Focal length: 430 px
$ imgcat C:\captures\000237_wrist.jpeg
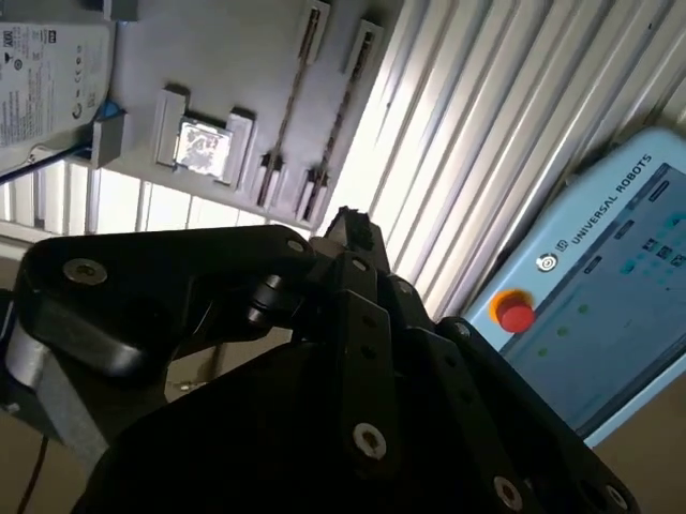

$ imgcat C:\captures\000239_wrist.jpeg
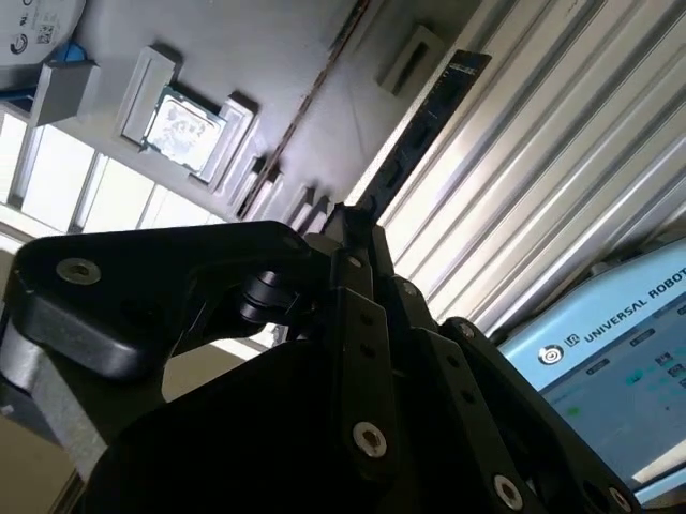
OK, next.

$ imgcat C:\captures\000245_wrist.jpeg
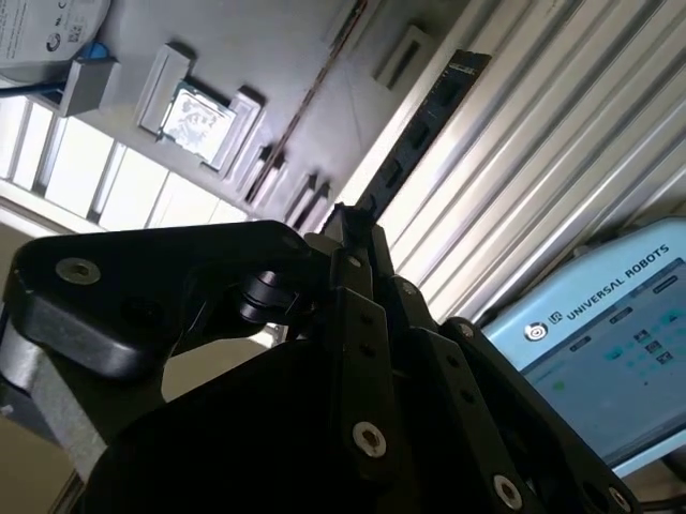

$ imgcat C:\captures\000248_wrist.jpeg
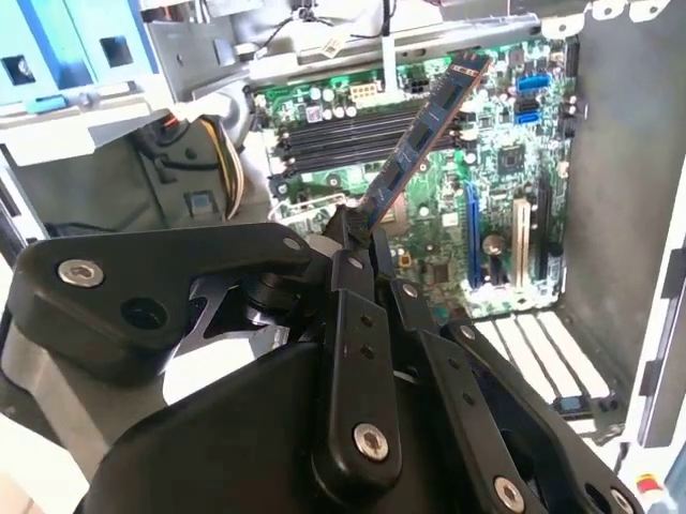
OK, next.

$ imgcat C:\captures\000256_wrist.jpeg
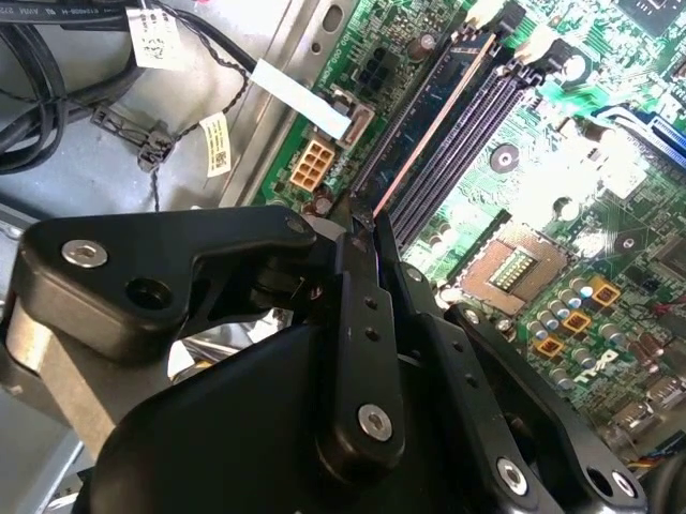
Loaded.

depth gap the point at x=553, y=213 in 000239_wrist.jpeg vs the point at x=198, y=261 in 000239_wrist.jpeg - 19 cm
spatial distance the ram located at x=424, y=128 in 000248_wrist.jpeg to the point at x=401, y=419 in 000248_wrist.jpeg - 11 cm
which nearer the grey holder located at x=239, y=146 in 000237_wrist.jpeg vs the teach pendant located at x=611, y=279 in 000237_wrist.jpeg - the grey holder
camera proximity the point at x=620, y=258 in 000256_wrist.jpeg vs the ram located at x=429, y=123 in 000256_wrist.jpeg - the ram located at x=429, y=123 in 000256_wrist.jpeg
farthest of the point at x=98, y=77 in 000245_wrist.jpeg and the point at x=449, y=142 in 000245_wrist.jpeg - the point at x=449, y=142 in 000245_wrist.jpeg
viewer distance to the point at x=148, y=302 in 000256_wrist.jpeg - 7 cm
